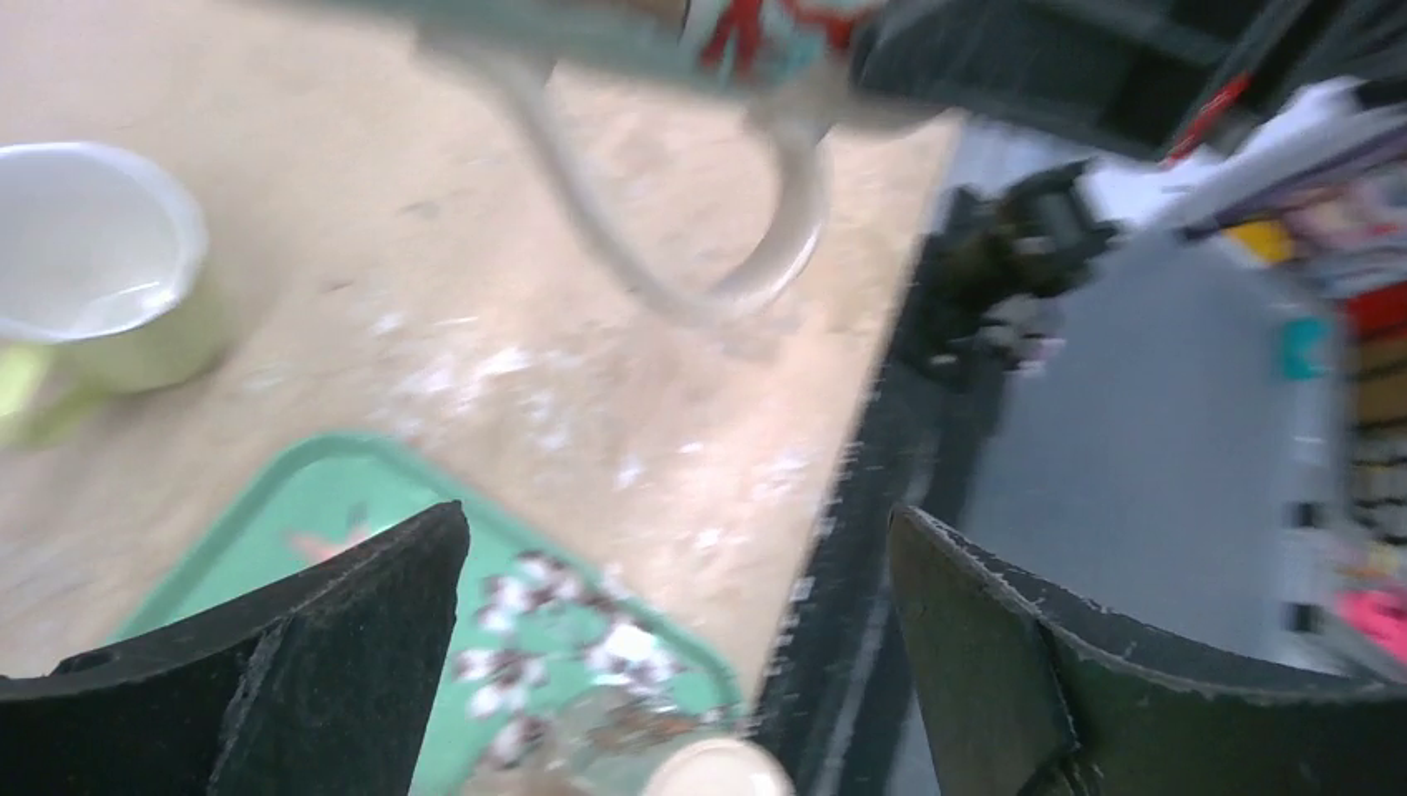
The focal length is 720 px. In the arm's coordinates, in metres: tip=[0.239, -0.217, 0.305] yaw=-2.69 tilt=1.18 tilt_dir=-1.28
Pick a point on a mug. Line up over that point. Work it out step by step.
Mug: at (115, 324)
Spot straight below the gripper: (513, 592)
Error right in the picture ≈ -0.171 m
Error up in the picture ≈ 0.090 m
Picture right, in the arm's axes = (cos(yaw), sin(yaw)) = (cos(-2.69), sin(-2.69)) = (-0.900, -0.436)
Picture up, in the arm's axes = (-sin(yaw), cos(yaw)) = (0.436, -0.900)
Move = error right × picture right + error up × picture up = -0.171 × (-0.900, -0.436) + 0.090 × (0.436, -0.900) = (0.193, -0.006) m
Goal = tip + move = (0.239, -0.217) + (0.193, -0.006) = (0.432, -0.223) m
Distance to move = √(0.193² + (-0.006)²) = 0.193 m
Already lined up (within 0.02 m)? 0.193 ≥ 0.02, so no
